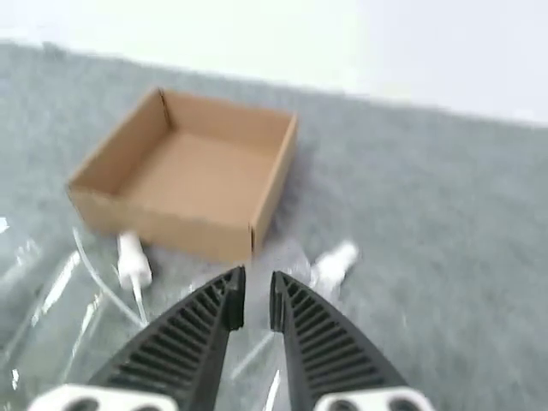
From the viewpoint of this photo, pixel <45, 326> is 28.3 cm away.
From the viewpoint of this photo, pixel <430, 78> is 47.8 cm away.
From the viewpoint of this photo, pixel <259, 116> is 39.5 cm away.
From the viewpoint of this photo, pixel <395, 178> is 39.9 cm away.
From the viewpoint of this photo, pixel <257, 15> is 47.1 cm away.
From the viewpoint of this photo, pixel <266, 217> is 33.1 cm away.
